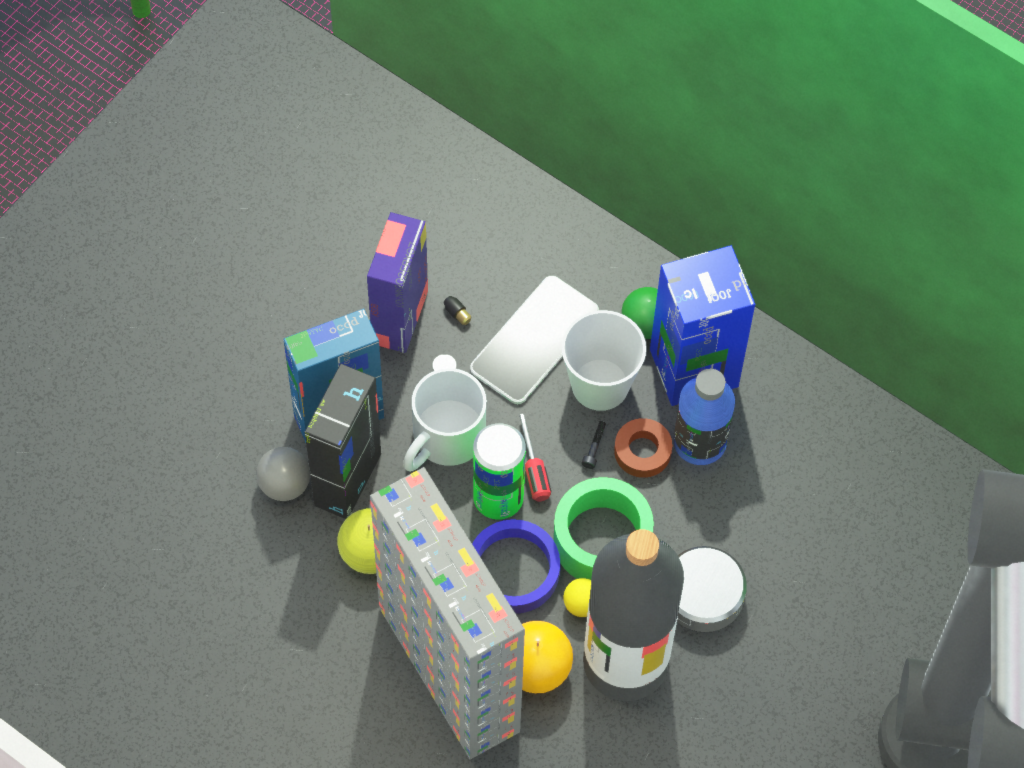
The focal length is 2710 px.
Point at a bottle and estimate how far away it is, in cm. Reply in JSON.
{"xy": [704, 418], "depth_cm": 279.2}
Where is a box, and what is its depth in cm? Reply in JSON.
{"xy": [343, 441], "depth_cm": 269.2}
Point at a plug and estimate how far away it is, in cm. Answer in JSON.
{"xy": [457, 310], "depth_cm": 294.4}
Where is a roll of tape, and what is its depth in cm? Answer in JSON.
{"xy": [537, 539], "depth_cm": 282.9}
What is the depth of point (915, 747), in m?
2.705
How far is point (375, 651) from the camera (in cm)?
279.0
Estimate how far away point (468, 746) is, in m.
2.709
